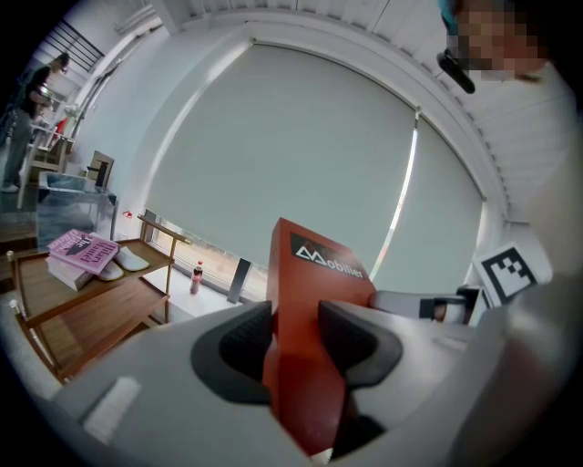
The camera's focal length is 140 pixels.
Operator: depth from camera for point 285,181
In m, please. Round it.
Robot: 0.76 m
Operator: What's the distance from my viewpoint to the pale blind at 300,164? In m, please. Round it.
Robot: 0.76 m
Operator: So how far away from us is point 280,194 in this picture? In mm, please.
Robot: 767 mm
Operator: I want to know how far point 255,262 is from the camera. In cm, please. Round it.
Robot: 79 cm
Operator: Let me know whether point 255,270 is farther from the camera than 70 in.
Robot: nope
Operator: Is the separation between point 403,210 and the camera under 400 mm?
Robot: nope
